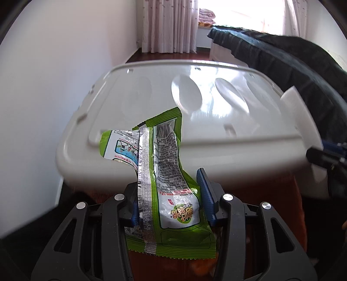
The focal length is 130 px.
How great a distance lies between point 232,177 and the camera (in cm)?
16.7

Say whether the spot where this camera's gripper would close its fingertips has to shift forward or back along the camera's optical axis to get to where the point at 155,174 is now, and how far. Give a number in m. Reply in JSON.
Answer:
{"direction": "back", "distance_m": 0.042}

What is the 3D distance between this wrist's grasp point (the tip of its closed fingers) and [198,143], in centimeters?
8.9

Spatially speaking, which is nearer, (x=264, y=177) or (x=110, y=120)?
(x=264, y=177)

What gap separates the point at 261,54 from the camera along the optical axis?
45.4cm

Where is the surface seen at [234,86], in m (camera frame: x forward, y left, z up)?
(0.341, -0.174, 0.157)

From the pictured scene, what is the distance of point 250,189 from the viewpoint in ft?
0.71

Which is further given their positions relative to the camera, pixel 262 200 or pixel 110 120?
pixel 262 200

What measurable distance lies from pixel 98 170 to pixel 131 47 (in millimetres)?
1714

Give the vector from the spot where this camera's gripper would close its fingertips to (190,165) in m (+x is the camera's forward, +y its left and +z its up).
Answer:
(0.048, -0.023, 0.000)

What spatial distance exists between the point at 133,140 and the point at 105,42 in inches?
40.92

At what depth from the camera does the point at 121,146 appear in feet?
0.29

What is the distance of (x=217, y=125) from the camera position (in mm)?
233

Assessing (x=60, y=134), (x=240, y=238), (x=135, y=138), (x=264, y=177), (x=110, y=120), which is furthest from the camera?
(x=60, y=134)

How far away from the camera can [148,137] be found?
107mm

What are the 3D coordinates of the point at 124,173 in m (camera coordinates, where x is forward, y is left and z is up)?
(0.163, 0.066, -0.044)

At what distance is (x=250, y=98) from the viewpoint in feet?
1.01

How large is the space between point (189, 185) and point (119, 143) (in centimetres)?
5.9

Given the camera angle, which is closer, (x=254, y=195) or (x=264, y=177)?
(x=264, y=177)

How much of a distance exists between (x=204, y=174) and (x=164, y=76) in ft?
1.11

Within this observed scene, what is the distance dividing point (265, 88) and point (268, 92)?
28 millimetres

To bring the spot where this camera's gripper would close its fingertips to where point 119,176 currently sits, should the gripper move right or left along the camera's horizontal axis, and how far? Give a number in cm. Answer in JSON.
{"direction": "left", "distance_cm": 7.2}

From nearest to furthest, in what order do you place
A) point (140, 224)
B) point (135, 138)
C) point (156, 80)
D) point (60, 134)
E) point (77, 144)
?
1. point (140, 224)
2. point (135, 138)
3. point (77, 144)
4. point (156, 80)
5. point (60, 134)

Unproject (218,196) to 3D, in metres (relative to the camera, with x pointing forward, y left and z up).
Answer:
(0.078, -0.029, -0.037)

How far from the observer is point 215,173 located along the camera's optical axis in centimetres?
16.8

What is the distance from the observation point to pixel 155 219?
70 mm

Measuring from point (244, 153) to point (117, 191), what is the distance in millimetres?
200
